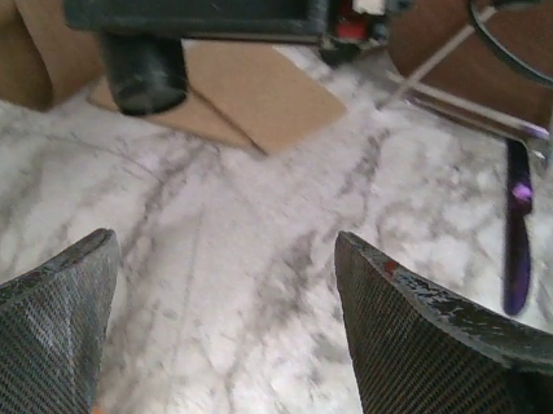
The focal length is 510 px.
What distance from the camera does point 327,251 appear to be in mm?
382

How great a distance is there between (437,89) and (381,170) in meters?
0.09

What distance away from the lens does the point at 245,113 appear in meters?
0.43

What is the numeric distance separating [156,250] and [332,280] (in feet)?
0.42

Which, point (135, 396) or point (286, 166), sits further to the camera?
point (286, 166)

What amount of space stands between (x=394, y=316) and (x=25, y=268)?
0.989 ft

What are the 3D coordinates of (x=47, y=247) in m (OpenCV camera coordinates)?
(-0.160, 0.029, 0.343)

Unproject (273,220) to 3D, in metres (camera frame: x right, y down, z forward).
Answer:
(-0.003, 0.010, 0.391)

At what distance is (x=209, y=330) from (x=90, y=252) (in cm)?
21.9

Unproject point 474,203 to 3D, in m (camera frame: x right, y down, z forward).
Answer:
(0.163, -0.003, 0.436)

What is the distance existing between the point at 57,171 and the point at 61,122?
0.06 m

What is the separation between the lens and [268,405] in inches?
12.12

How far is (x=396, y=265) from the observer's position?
0.384 ft

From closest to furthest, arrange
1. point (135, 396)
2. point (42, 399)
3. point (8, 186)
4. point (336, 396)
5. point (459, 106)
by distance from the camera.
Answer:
point (42, 399), point (135, 396), point (336, 396), point (8, 186), point (459, 106)

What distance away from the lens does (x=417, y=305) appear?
0.304ft

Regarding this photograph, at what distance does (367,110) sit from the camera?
484mm

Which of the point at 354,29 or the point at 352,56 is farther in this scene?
the point at 352,56

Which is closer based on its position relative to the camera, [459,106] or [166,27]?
[166,27]

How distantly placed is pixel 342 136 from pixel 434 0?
0.13 meters

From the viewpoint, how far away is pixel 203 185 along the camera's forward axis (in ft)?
1.31

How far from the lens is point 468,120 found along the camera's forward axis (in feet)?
1.58

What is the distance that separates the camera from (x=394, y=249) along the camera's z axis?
15.51 inches

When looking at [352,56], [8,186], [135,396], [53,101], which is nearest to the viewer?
[135,396]
